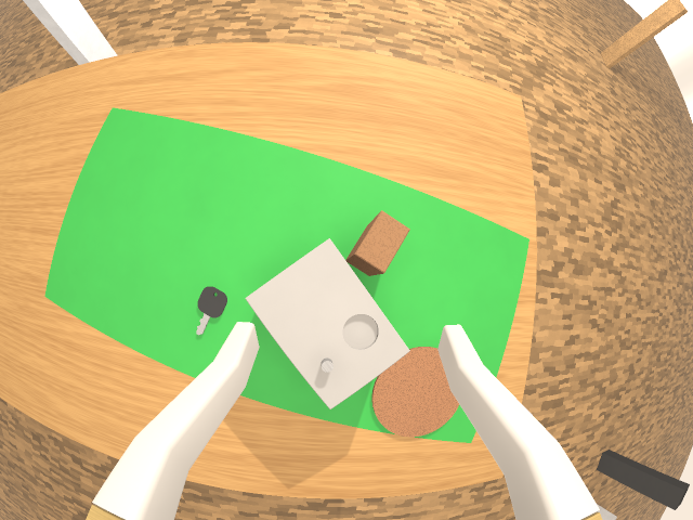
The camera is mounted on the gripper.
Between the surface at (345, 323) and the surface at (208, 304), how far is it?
0.141m
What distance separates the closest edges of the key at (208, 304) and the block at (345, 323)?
0.033m
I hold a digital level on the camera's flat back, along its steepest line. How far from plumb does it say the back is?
81°
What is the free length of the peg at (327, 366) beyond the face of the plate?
0.008m
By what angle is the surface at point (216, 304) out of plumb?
90°
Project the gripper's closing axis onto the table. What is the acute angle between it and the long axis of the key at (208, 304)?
64°
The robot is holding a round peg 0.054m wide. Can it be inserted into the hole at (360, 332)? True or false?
false
